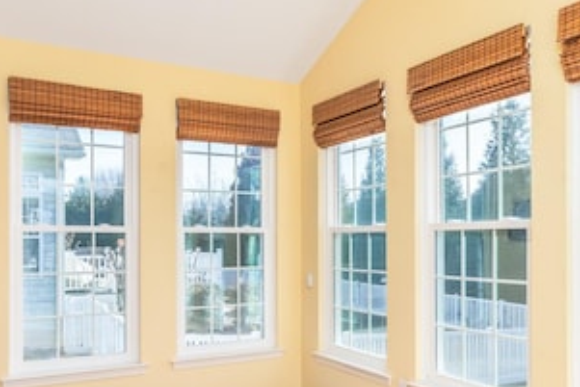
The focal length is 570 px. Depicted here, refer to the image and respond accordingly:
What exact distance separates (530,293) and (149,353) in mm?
2692

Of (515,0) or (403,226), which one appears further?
(403,226)

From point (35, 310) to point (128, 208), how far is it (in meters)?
0.94

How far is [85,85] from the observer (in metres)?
4.07

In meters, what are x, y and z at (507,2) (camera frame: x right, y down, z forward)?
(1.12, -0.96, 3.02)

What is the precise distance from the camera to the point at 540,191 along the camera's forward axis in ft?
9.16

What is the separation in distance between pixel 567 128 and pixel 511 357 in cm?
121

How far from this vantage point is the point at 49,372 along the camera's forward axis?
379 centimetres

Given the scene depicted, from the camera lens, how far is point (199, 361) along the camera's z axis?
14.1 feet

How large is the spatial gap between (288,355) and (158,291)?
1246 mm

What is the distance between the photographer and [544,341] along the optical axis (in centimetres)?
271

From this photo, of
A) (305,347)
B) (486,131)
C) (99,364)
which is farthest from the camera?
(305,347)

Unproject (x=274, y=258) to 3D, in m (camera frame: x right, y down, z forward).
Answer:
(-0.13, 0.56, 4.72)

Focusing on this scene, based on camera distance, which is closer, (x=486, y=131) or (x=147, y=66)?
(x=486, y=131)

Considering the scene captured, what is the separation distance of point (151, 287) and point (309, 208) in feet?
4.63

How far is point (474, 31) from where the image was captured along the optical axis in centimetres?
320

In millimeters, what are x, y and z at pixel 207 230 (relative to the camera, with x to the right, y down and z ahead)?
(-651, 302, 4499)

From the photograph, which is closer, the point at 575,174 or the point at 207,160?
the point at 575,174

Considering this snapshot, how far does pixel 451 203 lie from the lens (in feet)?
11.3

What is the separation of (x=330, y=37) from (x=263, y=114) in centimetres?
79

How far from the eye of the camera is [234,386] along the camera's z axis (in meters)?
4.43

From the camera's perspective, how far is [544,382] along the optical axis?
268 centimetres

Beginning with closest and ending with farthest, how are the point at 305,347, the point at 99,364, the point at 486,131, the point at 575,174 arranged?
1. the point at 575,174
2. the point at 486,131
3. the point at 99,364
4. the point at 305,347
